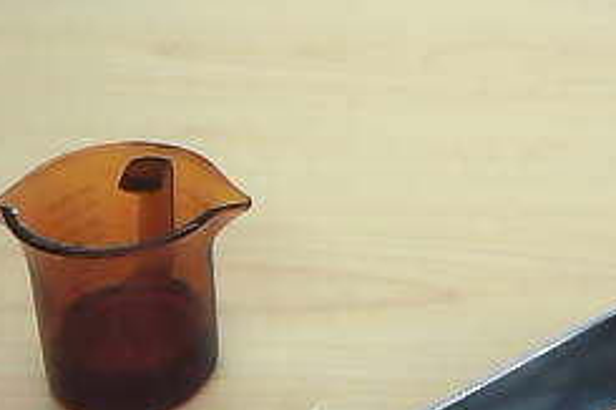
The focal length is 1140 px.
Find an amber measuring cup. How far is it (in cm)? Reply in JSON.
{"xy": [116, 225], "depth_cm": 35.2}
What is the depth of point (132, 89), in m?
0.51
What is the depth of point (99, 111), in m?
0.49
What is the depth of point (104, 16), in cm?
58.3
